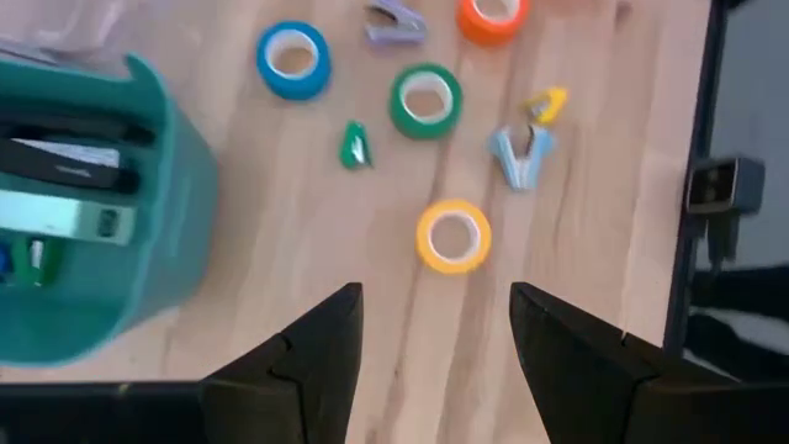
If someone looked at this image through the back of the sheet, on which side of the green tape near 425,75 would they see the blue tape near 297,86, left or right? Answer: Right
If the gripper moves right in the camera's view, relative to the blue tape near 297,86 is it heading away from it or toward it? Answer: Away from it
